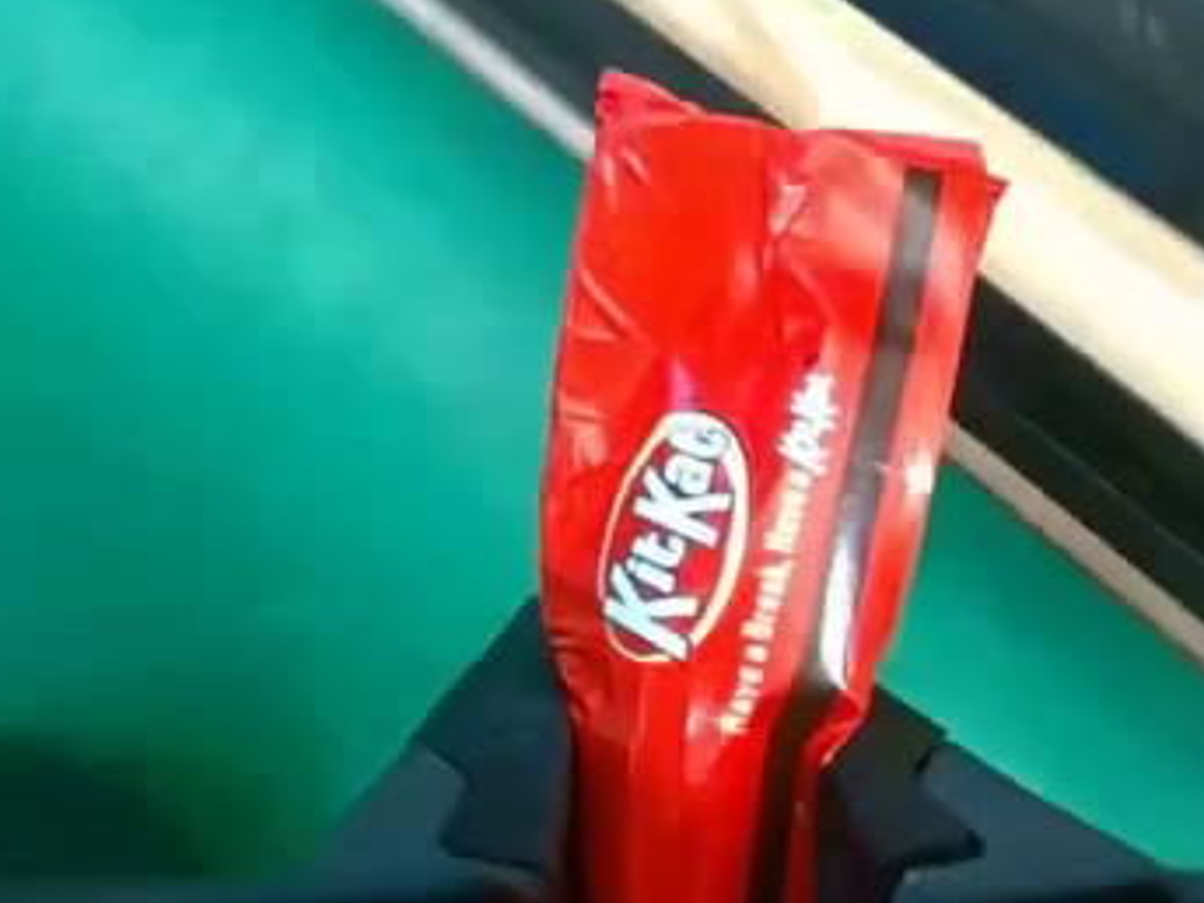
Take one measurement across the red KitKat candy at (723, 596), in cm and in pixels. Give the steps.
True size ≈ 2.4 cm
Edge pixels: (539, 559), (895, 632)
Apparent size = √((895 - 539)² + (632 - 559)²) = 363 px
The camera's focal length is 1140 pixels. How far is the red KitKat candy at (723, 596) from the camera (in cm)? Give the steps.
Distance from the camera = focal length × true size / apparent size = 1140 × 2.4 / 363 = 7.5 cm
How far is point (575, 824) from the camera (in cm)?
7.2
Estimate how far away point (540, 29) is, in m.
0.215
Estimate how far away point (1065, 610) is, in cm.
18.5
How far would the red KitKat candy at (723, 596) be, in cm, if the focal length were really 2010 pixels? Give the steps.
Distance from the camera = focal length × true size / apparent size = 2010 × 2.4 / 363 = 13.3 cm
